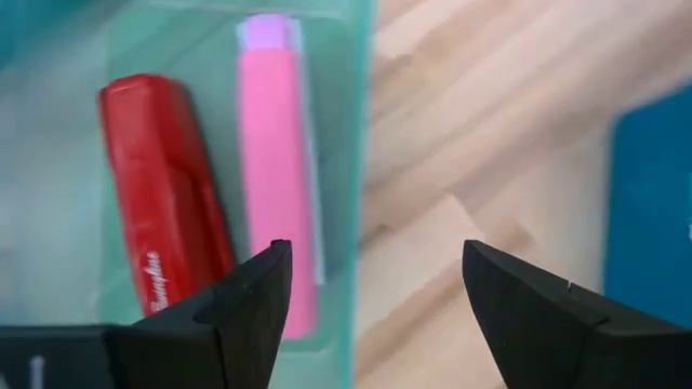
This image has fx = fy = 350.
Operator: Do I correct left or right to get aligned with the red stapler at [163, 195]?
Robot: Going by the photo, left.
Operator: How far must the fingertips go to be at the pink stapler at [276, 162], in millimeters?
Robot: approx 84 mm
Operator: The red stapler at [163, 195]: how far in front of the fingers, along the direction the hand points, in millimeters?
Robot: It's 78 mm.
